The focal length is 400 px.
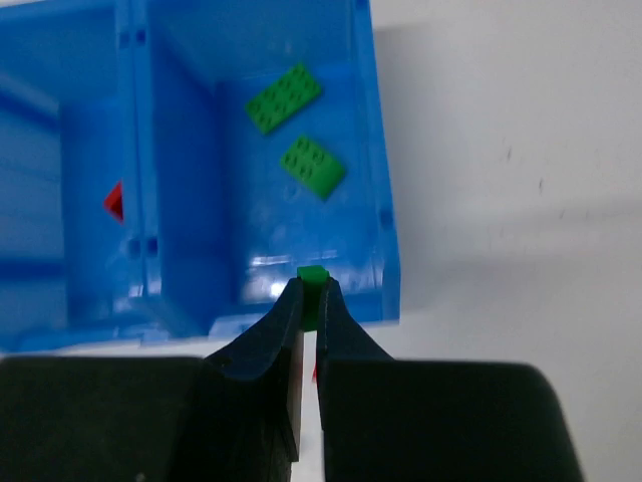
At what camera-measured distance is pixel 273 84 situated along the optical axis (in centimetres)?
34.1

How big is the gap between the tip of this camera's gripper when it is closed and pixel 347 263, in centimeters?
18.4

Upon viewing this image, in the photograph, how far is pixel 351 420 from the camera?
30 millimetres

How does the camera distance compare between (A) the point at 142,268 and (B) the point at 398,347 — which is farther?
(B) the point at 398,347

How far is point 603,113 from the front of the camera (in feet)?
1.08

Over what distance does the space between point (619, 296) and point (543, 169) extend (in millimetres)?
119

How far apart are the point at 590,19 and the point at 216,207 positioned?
14.11 inches

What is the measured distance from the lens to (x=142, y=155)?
241mm

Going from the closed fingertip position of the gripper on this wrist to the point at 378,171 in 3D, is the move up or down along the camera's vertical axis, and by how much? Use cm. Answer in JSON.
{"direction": "up", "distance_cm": 5.8}

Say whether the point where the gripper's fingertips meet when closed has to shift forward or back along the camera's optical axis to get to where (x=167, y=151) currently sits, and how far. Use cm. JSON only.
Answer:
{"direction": "forward", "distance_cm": 10.7}

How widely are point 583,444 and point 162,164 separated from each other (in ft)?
1.23

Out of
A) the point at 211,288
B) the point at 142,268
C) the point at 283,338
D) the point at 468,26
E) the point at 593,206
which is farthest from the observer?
the point at 468,26

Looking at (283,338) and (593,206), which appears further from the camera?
(593,206)

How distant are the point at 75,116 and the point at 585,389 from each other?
0.50m

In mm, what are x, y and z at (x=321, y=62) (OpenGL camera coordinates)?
(-7, 152, -341)

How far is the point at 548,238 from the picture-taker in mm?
323

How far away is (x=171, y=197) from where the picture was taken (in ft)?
0.83

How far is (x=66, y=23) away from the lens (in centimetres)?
26.4

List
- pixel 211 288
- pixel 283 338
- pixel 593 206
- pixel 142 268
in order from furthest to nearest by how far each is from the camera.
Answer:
pixel 593 206
pixel 211 288
pixel 142 268
pixel 283 338

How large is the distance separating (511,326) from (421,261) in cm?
8.9

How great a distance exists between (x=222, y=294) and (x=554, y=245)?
27.4 cm

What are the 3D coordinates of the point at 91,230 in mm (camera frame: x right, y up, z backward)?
(-216, 7, -354)

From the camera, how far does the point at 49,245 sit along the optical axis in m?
0.34

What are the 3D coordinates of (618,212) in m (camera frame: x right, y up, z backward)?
(0.237, 0.021, -0.320)

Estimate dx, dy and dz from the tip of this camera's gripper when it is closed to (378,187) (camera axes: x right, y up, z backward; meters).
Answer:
(0.034, 0.048, -0.078)

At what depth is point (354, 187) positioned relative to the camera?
33.6 cm
